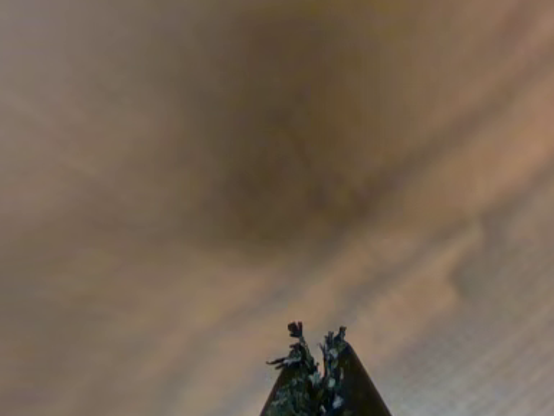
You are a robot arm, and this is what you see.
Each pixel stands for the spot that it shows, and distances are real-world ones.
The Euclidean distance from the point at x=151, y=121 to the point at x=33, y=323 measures 8.7 cm.
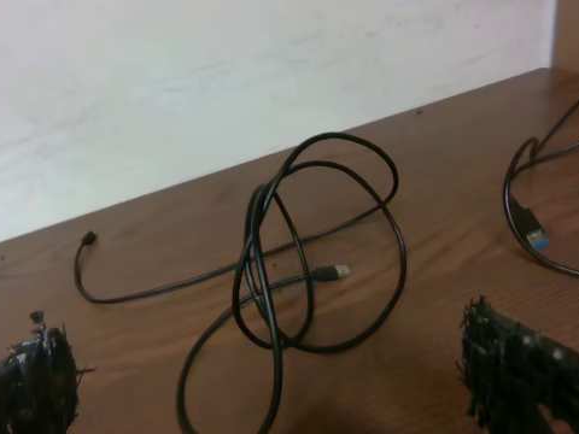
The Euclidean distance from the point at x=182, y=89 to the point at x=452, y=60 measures 41.0 cm.
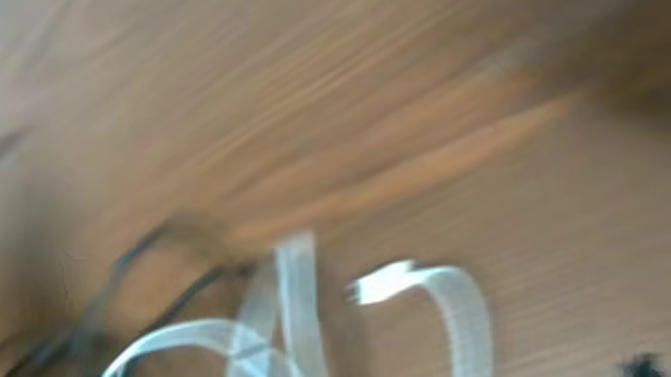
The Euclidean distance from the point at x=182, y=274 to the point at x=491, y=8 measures 23.9 cm.
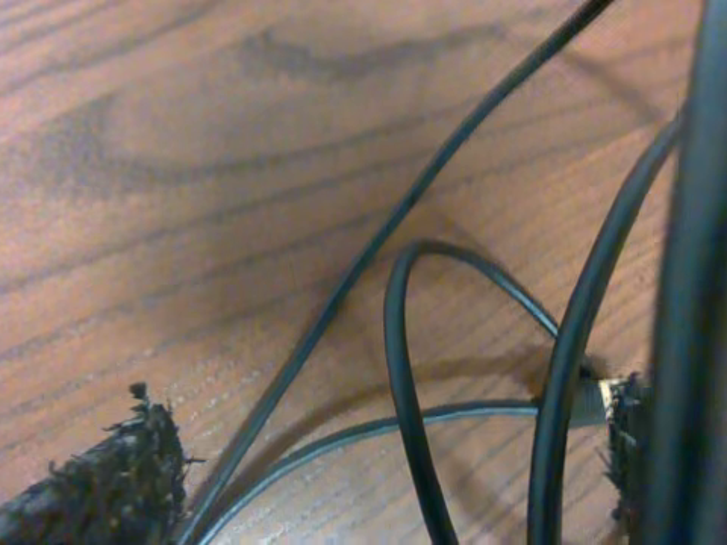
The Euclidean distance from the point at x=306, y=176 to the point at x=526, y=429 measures 11.6 cm.
